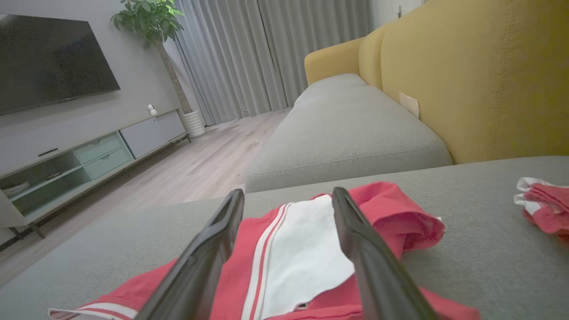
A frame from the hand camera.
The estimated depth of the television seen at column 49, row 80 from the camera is 173.4 cm.
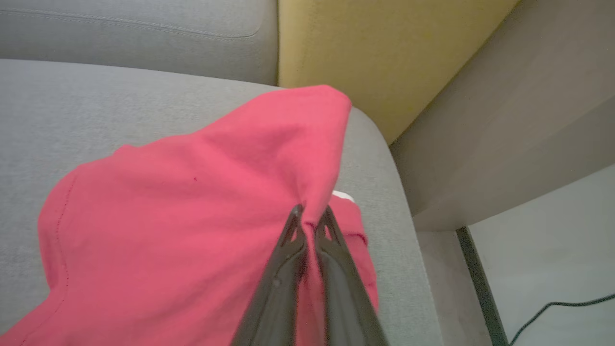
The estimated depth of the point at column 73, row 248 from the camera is 15.9 cm.
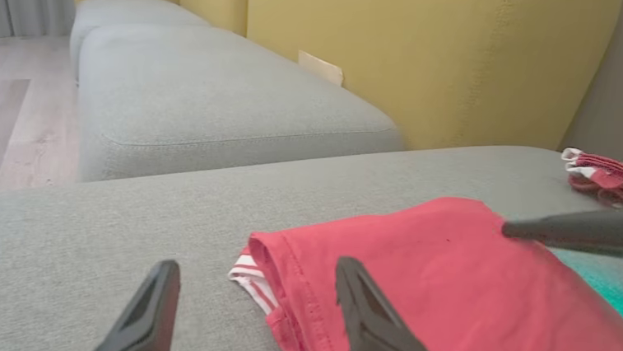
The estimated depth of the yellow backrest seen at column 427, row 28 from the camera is 79.2 cm.
